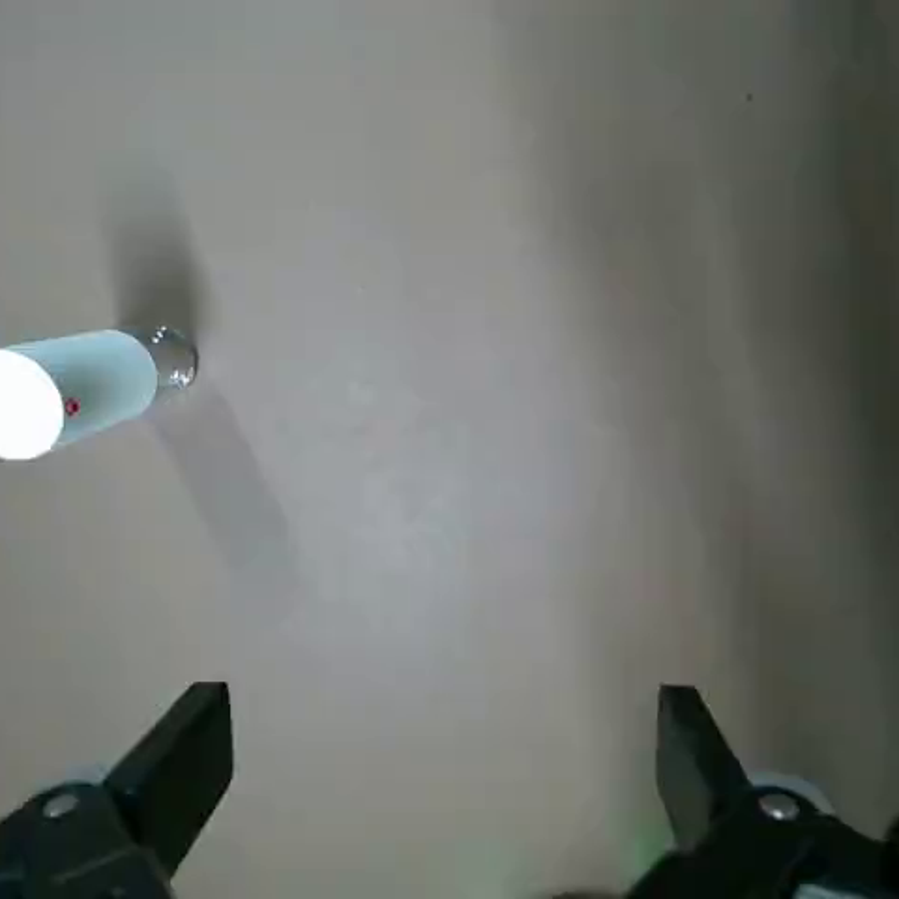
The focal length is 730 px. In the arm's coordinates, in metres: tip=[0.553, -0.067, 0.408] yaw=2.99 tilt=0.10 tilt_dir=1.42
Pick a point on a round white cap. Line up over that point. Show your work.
Round white cap: at (8, 407)
Going straight down, the gripper lands at: (486, 404)
Gap right in the picture ~ -0.245 m
Gap up in the picture ~ 0.027 m
Picture right, in the arm's axes = (cos(yaw), sin(yaw)) = (cos(2.99), sin(2.99)) = (-0.989, 0.151)
Picture up, in the arm's axes = (-sin(yaw), cos(yaw)) = (-0.151, -0.989)
Move = gap right * picture right + gap up * picture up = -0.245 * (-0.989, 0.151) + 0.027 * (-0.151, -0.989) = (0.238, -0.064) m
New position = tip + move = (0.553, -0.067) + (0.238, -0.064) = (0.791, -0.131) m
Length of the move = sqrt(0.238**2 + (-0.064)**2) = 0.246 m
Lined up to begin with (within 0.02 m)? 0.246 >= 0.02, so no
